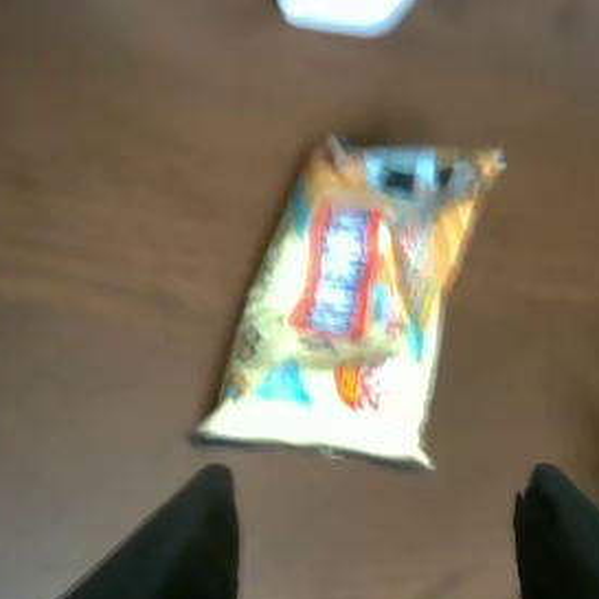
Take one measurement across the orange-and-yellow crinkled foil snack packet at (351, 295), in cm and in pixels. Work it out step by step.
Physical span ≈ 19.2 cm
Opposite edges: (314, 449), (387, 148)
Apparent span = √((387 - 314)² + (449 - 148)²) = 310 px
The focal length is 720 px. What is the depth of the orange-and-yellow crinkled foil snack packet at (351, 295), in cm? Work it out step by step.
Depth = focal length · physical span / apparent span = 720 · 19.2 / 310 = 44.6 cm
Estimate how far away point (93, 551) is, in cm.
36.6
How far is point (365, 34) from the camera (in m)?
0.528
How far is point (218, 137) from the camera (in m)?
0.450
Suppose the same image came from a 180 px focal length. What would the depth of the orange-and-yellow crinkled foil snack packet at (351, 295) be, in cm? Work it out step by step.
Depth = focal length · physical span / apparent span = 180 · 19.2 / 310 = 11.1 cm
